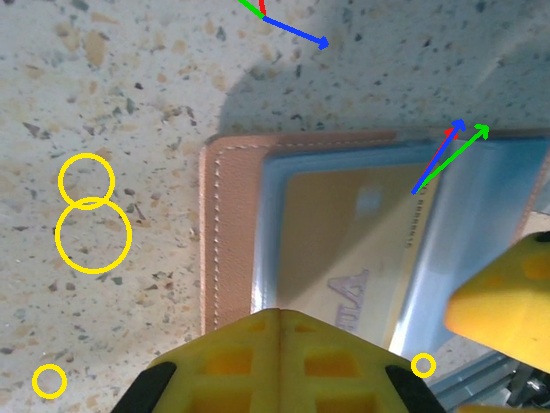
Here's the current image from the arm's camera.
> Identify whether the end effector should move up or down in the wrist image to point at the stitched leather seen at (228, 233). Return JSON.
{"answer": "up"}
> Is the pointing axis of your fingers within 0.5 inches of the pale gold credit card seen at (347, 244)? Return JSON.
{"answer": false}
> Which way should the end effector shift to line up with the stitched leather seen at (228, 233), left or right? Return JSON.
{"answer": "left"}
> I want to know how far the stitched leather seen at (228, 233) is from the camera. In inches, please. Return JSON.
{"answer_in": 3.4}
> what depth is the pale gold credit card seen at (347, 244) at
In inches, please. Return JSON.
{"answer_in": 4.0}
